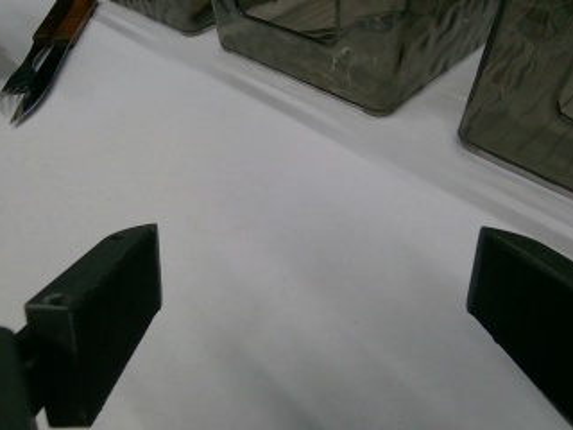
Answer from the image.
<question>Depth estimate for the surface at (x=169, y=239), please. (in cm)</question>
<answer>17.1 centimetres or so.</answer>
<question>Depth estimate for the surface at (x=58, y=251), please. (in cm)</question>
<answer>17.2 centimetres, roughly.</answer>
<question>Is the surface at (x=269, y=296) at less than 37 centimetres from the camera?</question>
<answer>yes</answer>
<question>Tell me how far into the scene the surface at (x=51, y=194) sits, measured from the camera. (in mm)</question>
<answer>It's roughly 198 millimetres from the lens.</answer>
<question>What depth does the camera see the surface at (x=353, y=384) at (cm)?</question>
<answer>Close to 12.5 centimetres.</answer>
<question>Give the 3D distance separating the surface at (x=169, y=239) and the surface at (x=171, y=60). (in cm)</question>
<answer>About 17.0 centimetres apart.</answer>
